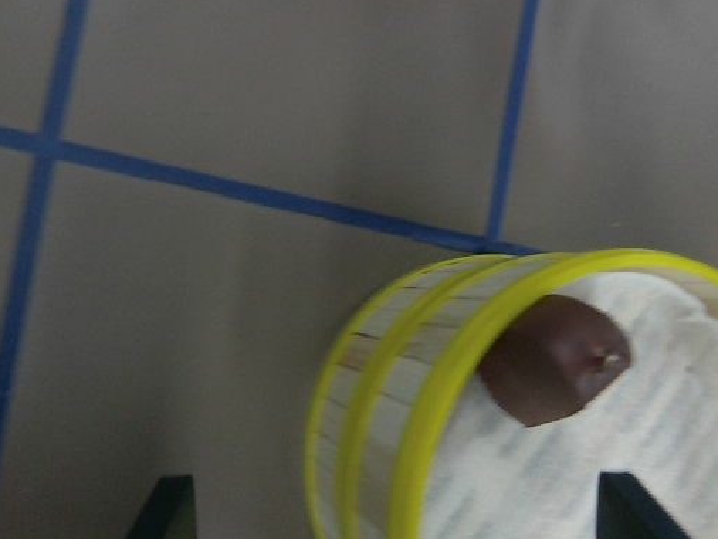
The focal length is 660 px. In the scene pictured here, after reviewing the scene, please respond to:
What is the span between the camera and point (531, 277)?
0.907 ft

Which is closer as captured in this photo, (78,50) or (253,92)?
(78,50)

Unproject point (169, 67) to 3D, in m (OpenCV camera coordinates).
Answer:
(-0.098, -0.105, 0.334)

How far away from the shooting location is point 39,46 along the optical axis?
0.313 m

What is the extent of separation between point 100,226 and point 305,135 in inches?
4.62

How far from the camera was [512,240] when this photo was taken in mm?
397

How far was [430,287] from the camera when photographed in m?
0.324

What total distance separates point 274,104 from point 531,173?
0.163 metres

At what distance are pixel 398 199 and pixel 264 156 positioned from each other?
0.261 ft

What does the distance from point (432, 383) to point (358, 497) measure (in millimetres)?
59

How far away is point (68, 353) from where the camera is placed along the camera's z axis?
0.316 m

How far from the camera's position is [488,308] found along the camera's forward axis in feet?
0.879

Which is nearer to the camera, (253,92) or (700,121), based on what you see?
(253,92)

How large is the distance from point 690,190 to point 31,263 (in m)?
0.404

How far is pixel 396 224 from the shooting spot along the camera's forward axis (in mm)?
373

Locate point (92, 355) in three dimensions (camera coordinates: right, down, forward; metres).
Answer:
(-0.130, 0.042, 0.320)

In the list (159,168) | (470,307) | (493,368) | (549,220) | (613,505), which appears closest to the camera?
(613,505)

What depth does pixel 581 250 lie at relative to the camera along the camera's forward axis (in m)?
0.413

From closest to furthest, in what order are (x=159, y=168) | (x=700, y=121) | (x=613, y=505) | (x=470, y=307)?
(x=613, y=505), (x=470, y=307), (x=159, y=168), (x=700, y=121)

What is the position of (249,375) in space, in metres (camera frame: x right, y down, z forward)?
(-0.058, 0.056, 0.345)

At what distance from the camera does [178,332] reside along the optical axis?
0.334 metres

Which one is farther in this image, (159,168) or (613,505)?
(159,168)

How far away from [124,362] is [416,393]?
15.3cm
